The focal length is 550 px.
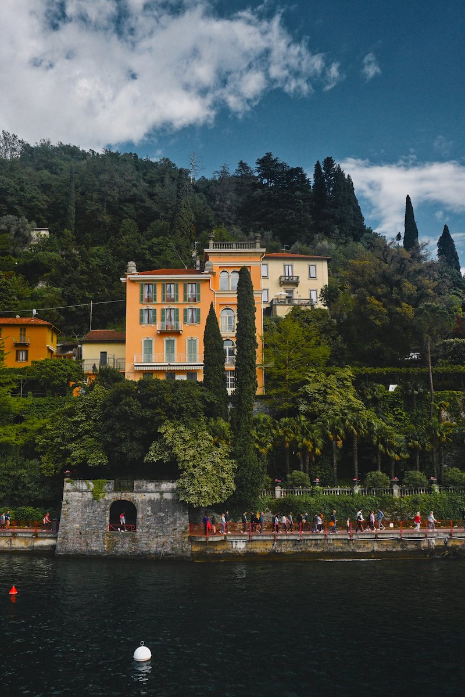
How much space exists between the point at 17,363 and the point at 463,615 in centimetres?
4088

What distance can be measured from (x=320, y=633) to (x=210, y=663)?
4.38 m

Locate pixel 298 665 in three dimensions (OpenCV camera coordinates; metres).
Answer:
(2.04, 9.84, 17.17)

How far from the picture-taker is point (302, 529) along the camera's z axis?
3175 centimetres

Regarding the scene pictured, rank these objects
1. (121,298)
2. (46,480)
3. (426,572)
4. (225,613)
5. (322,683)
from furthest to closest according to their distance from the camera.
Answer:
(121,298)
(46,480)
(426,572)
(225,613)
(322,683)

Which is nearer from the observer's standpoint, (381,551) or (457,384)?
(381,551)

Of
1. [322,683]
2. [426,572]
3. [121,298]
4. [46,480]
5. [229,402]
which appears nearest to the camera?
[322,683]

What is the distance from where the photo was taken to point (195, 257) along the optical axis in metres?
54.2

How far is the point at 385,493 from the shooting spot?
111 feet

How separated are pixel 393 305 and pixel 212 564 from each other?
89.8ft

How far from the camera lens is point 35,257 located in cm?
7150

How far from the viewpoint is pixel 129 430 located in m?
33.9

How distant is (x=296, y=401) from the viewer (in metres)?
40.9

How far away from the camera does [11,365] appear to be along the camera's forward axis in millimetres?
49500

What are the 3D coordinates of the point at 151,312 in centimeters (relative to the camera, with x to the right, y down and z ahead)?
(-679, -304, 4641)

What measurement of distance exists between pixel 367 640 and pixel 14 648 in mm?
11878

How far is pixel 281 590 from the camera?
79.8ft

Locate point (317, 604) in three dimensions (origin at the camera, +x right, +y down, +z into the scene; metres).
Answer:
(3.44, 10.40, 22.53)

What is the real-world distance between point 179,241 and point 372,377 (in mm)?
43527

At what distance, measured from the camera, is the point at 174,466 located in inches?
1369

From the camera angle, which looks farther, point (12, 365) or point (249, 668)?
point (12, 365)

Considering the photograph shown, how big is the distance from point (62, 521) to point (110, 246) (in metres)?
53.2

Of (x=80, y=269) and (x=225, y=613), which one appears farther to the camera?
(x=80, y=269)
